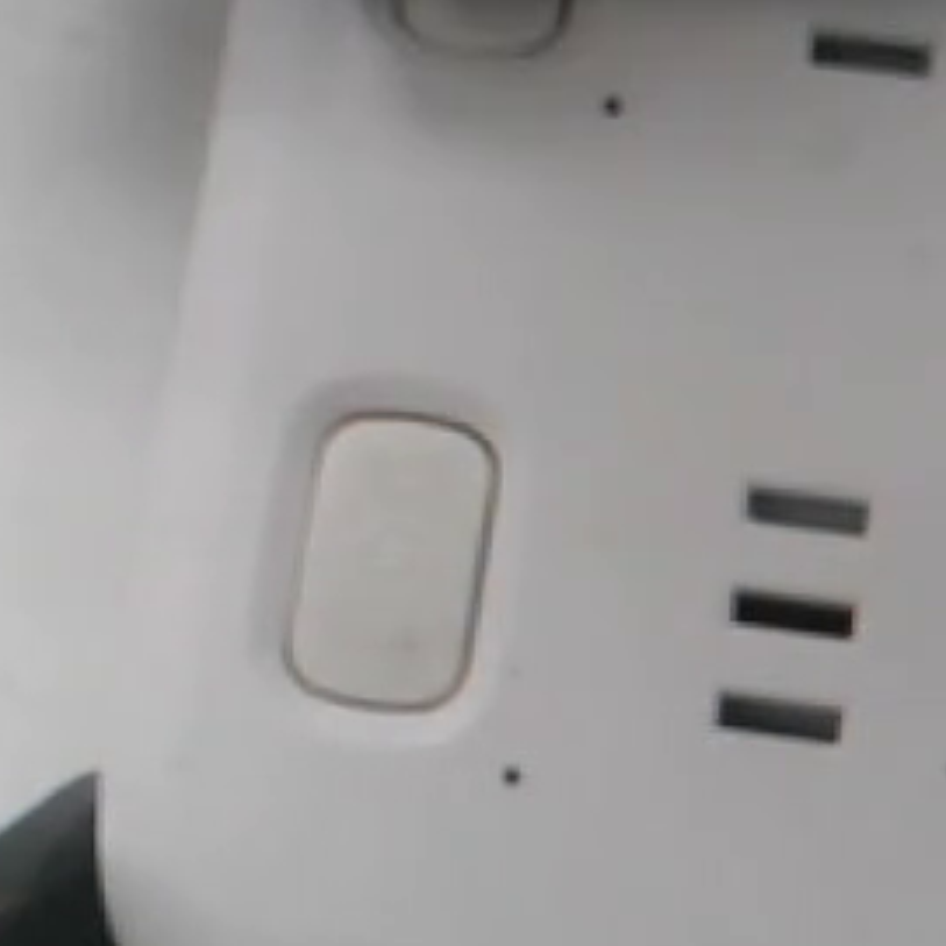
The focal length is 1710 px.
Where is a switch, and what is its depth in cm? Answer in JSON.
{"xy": [406, 483], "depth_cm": 10.0}
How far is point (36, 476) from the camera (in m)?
0.134
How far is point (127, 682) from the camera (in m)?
0.101
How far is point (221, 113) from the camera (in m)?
0.107
